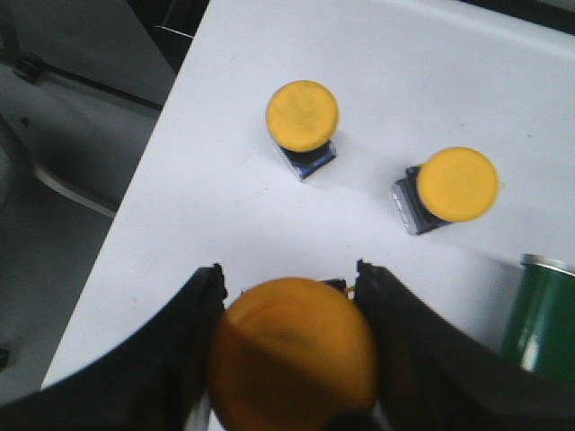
Q: For a two-finger grasp, how wide is the yellow button at x=302, y=116 in inches? Format: JSON
A: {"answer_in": 1.4}
